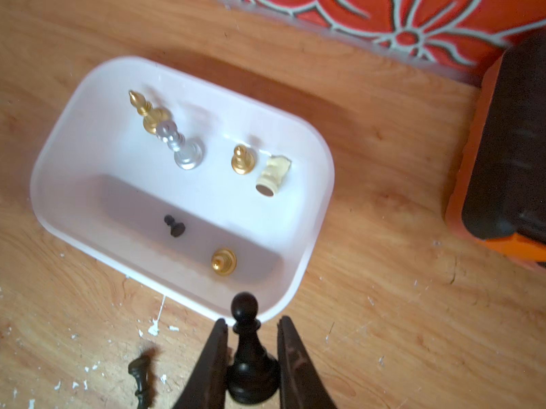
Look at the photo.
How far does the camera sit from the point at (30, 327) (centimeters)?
approx. 22.6 centimeters
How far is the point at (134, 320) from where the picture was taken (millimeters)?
approx. 230 millimeters
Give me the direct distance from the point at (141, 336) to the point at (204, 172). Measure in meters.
approx. 0.171 meters
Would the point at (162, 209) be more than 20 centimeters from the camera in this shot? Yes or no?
yes
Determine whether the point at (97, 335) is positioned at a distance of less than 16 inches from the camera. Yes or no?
yes
